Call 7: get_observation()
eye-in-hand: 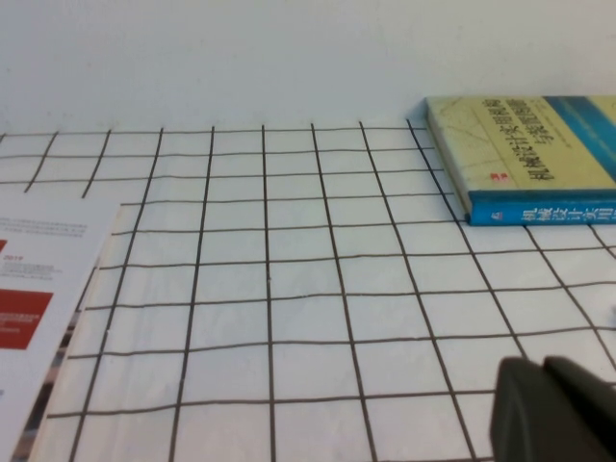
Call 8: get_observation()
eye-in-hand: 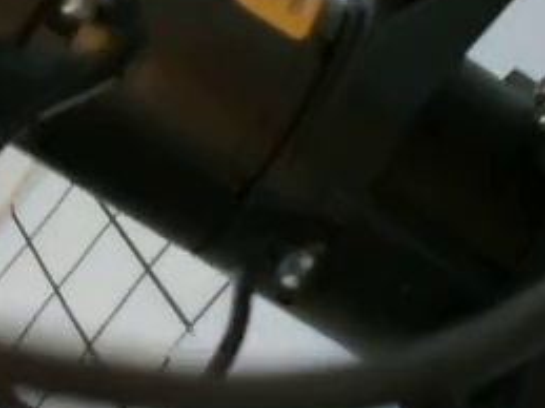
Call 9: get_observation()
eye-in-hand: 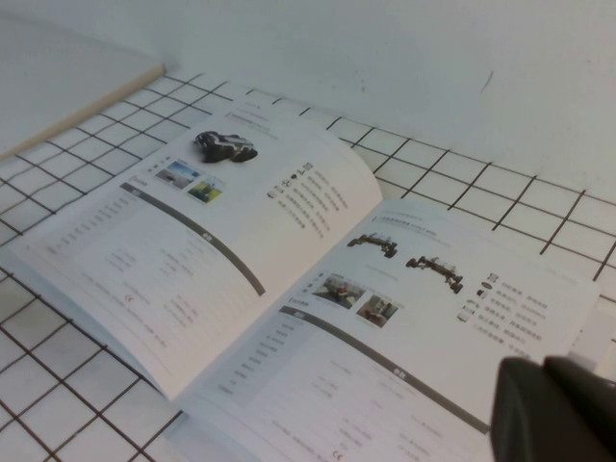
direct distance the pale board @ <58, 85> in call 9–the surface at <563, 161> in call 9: 659 mm
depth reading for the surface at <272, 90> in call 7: 558 mm
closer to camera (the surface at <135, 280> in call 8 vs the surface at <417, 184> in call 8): the surface at <417, 184> in call 8
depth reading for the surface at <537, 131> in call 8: 238 mm
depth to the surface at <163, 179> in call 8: 223 mm
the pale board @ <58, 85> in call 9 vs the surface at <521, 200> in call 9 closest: the surface at <521, 200> in call 9
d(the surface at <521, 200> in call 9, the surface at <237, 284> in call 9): 301 mm
